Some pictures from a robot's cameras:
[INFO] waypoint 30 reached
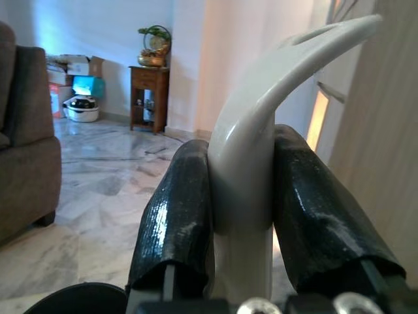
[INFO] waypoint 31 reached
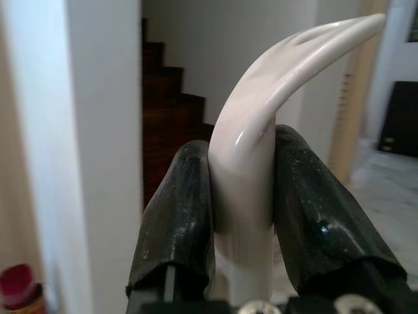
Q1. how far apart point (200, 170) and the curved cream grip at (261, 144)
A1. About 1.7 centimeters.

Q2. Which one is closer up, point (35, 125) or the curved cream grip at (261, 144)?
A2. The curved cream grip at (261, 144).

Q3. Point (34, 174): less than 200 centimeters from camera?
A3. Yes.

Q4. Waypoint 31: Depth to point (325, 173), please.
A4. About 6.2 centimeters.

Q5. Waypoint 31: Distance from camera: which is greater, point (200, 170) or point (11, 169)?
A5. Point (11, 169).

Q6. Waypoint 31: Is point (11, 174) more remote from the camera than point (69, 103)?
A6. Yes.

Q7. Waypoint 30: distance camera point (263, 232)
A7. About 8.4 centimeters.

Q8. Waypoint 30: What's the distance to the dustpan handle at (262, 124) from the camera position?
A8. About 6.9 centimeters.

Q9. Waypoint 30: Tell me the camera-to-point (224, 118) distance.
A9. About 7.4 centimeters.

